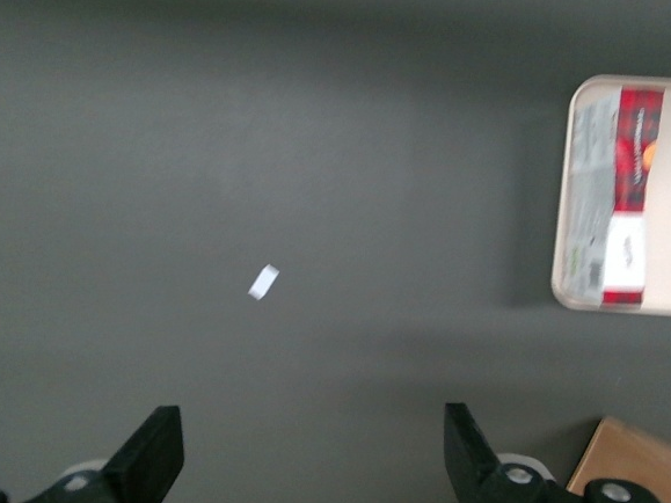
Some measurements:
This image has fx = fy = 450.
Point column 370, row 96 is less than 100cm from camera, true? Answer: yep
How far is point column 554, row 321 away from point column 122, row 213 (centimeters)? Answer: 55.2cm
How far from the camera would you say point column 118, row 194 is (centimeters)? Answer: 56.3cm
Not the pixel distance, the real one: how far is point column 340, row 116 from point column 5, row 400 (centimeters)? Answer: 56.6cm
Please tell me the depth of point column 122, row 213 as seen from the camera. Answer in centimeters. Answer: 56.4cm
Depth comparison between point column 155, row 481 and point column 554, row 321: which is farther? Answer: point column 554, row 321
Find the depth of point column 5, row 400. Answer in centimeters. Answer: 58.6cm
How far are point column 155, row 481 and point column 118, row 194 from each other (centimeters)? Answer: 50.6cm
